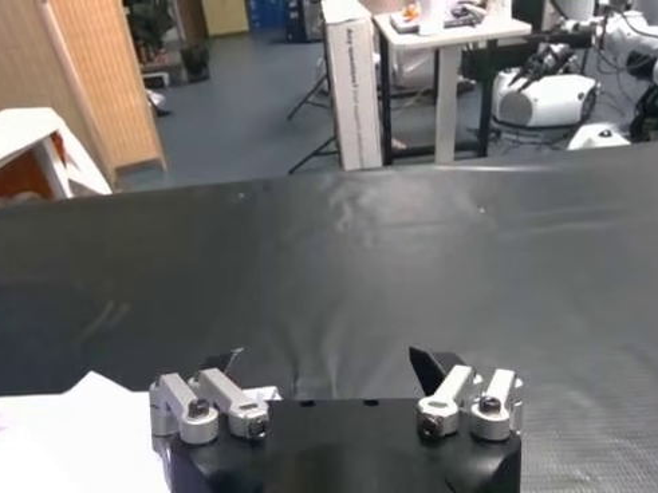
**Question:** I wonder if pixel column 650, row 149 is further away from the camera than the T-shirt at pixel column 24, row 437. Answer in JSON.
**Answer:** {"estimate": true}

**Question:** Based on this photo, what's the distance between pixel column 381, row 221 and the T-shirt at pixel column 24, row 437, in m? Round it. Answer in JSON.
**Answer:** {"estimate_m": 0.36}

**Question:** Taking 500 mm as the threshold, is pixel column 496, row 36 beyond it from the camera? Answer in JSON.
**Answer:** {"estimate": true}

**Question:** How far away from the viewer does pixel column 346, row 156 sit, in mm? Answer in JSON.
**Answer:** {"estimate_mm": 1296}

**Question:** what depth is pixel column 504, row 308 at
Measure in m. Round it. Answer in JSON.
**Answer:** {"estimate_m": 0.35}

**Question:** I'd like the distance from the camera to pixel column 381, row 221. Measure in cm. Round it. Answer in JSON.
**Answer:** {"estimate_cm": 47}

